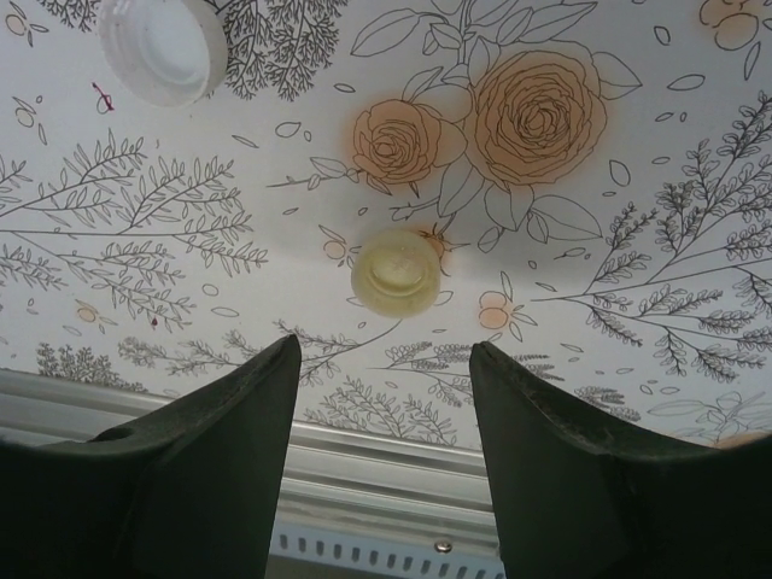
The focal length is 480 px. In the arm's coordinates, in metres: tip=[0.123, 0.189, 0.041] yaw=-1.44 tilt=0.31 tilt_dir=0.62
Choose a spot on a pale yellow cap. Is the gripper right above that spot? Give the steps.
Pale yellow cap: at (398, 270)
Where the gripper would land: (392, 309)
Error right in the image ≈ 0.001 m
Error up in the image ≈ 0.010 m
Image right, in the arm's axes = (cos(yaw), sin(yaw)) = (cos(-1.44), sin(-1.44)) = (0.130, -0.991)
Image up, in the arm's axes = (-sin(yaw), cos(yaw)) = (0.991, 0.130)
Move = error right * image right + error up * image up = 0.001 * (0.130, -0.991) + 0.010 * (0.991, 0.130) = (0.010, 0.000) m
Target = tip + move = (0.123, 0.189) + (0.010, 0.000) = (0.133, 0.189) m
Distance to move = sqrt(0.010^2 + 0.000^2) = 0.010 m
Lined up (within 0.02 m)? 0.010 < 0.02, so yes
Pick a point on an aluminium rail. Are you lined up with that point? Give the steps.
Aluminium rail: at (363, 465)
Where the gripper would land: (392, 309)
Error right in the image ≈ -0.015 m
Error up in the image ≈ -0.109 m
Image right, in the arm's axes = (cos(yaw), sin(yaw)) = (cos(-1.44), sin(-1.44)) = (0.130, -0.991)
Image up, in the arm's axes = (-sin(yaw), cos(yaw)) = (0.991, 0.130)
Move = error right * image right + error up * image up = -0.015 * (0.130, -0.991) + (-0.109) * (0.991, 0.130) = (-0.110, 0.001) m
Target = tip + move = (0.123, 0.189) + (-0.110, 0.001) = (0.013, 0.190) m
Distance to move = sqrt((-0.110)^2 + 0.001^2) = 0.110 m
Lined up (within 0.02 m)? 0.110 >= 0.02, so no
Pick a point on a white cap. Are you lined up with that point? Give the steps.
White cap: at (163, 46)
Where the gripper would land: (392, 309)
Error right in the image ≈ -0.068 m
Error up in the image ≈ 0.081 m
Image right, in the arm's axes = (cos(yaw), sin(yaw)) = (cos(-1.44), sin(-1.44)) = (0.130, -0.991)
Image up, in the arm's axes = (-sin(yaw), cos(yaw)) = (0.991, 0.130)
Move = error right * image right + error up * image up = -0.068 * (0.130, -0.991) + 0.081 * (0.991, 0.130) = (0.071, 0.078) m
Target = tip + move = (0.123, 0.189) + (0.071, 0.078) = (0.194, 0.267) m
Distance to move = sqrt(0.071^2 + 0.078^2) = 0.105 m
Lined up (within 0.02 m)? 0.105 >= 0.02, so no
